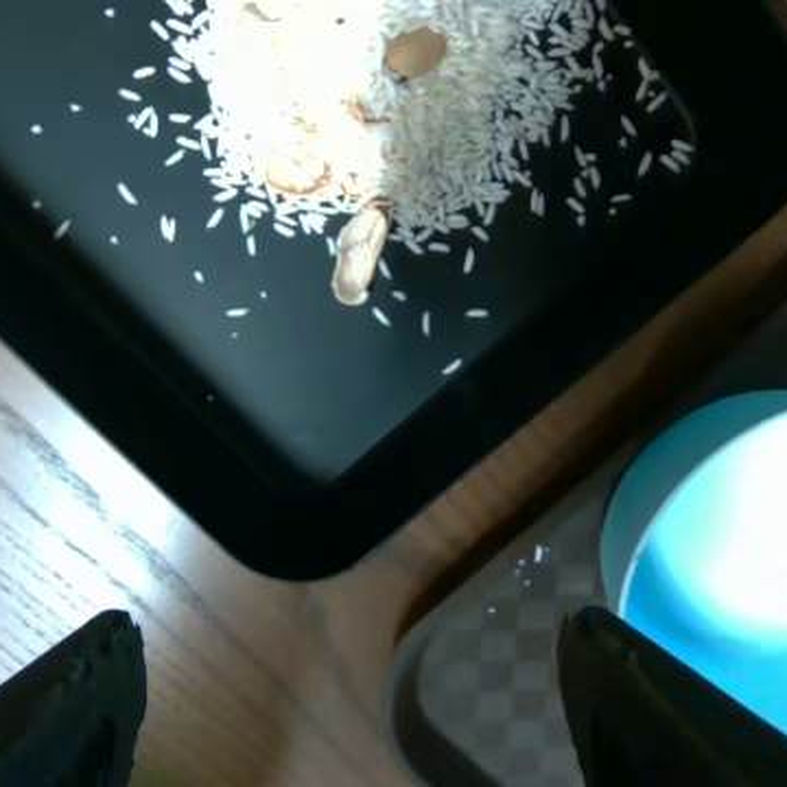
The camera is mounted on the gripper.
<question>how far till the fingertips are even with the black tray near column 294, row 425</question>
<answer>Something like 12.6 cm.</answer>
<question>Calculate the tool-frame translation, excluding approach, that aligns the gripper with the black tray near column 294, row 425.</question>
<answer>The gripper should go 1.6 cm to the left and 3.5 cm down.</answer>
